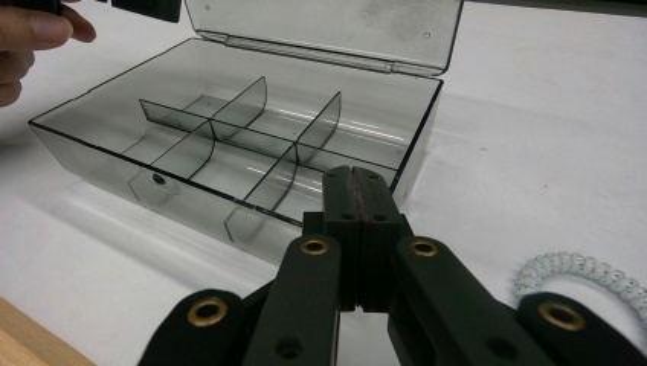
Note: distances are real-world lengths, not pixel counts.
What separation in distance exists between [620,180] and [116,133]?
0.30 metres

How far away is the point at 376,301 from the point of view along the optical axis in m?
0.08

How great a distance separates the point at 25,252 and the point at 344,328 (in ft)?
0.52

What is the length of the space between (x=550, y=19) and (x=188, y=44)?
37.9 centimetres

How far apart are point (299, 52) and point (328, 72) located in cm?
2.3

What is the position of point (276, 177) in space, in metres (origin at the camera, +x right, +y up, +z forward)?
(-0.024, 0.003, 0.175)

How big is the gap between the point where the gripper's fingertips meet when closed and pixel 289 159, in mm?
72

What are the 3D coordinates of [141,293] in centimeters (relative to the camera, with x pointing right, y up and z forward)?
(-7.9, -4.8, 14.2)

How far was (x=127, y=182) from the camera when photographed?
6.14 inches

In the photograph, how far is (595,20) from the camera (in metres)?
0.35

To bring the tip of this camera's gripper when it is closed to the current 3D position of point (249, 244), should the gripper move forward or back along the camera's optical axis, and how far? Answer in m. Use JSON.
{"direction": "forward", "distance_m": 0.032}

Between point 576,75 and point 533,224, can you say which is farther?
point 576,75

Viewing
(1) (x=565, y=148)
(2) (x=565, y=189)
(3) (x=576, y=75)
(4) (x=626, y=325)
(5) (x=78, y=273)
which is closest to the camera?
(4) (x=626, y=325)

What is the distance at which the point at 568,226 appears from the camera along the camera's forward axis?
16.1cm

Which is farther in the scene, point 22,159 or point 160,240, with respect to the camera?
point 22,159

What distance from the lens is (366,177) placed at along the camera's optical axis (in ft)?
0.33

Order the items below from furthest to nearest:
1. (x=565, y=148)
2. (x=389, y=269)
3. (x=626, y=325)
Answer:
(x=565, y=148) → (x=626, y=325) → (x=389, y=269)

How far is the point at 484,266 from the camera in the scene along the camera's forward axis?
0.15m

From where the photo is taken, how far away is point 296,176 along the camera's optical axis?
0.19 meters

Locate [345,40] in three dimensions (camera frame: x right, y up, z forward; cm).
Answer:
(1.3, 8.4, 19.4)

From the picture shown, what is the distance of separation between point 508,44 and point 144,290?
0.36m

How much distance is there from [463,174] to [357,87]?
0.270 feet

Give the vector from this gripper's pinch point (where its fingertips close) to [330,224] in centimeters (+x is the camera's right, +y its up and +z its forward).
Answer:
(-0.7, -0.3, -3.7)

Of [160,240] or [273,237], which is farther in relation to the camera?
[160,240]

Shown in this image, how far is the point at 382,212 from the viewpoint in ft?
0.26

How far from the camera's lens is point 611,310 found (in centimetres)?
13.0

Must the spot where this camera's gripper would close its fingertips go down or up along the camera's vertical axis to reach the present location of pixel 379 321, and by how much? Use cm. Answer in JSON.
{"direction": "down", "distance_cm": 4.8}
